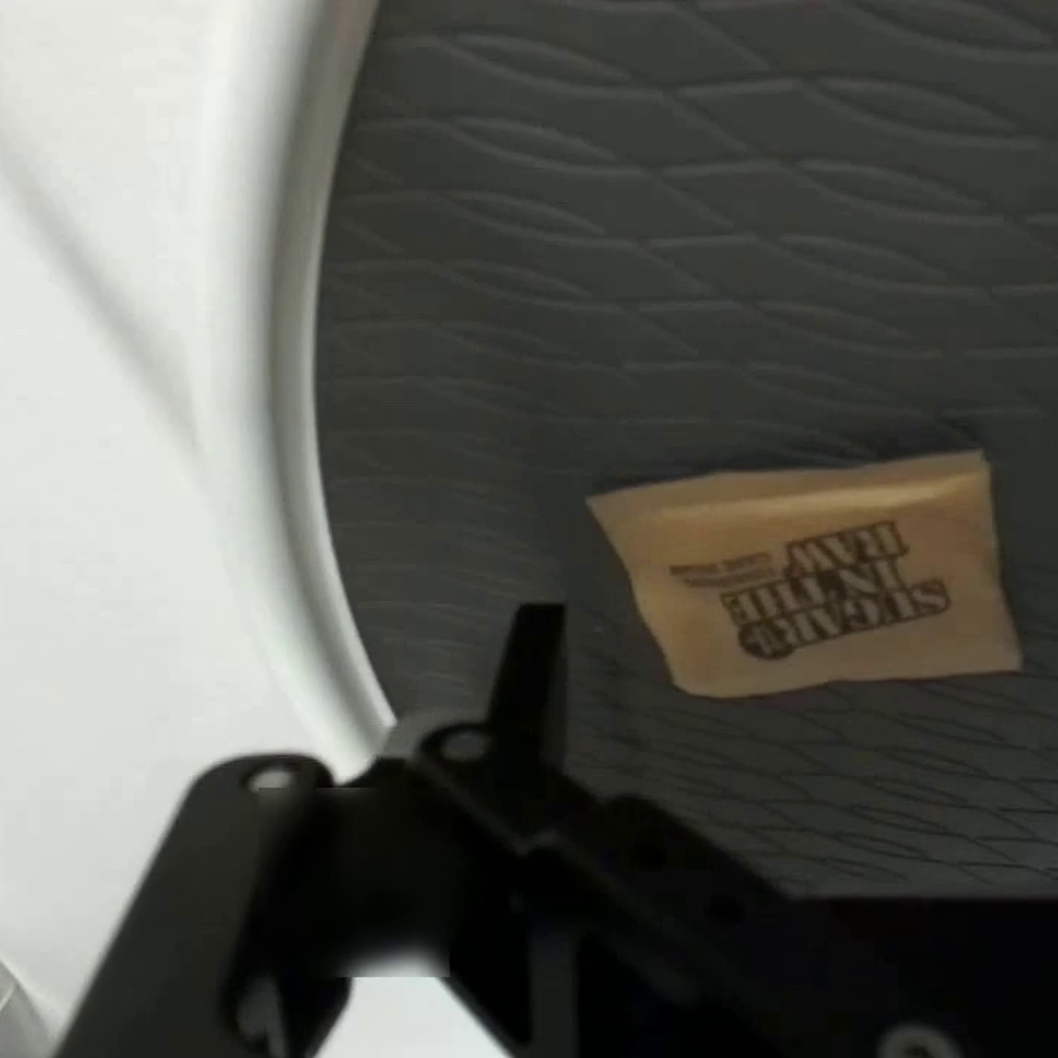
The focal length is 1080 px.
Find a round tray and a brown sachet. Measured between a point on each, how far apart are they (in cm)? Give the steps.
Round tray: pixel (278, 369), depth ≈ 15.7 cm
Brown sachet: pixel (816, 581), depth ≈ 18.1 cm
Gap in the image plane ≈ 8.8 cm
Depth gap = 18.1 - 15.7 = 2.4 cm
Distance = √(gap in the image plane² + depth gap²) = √(8.8² + 2.4²) = 9.1 cm
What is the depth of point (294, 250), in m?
0.15
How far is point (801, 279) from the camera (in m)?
0.15
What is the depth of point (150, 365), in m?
0.19
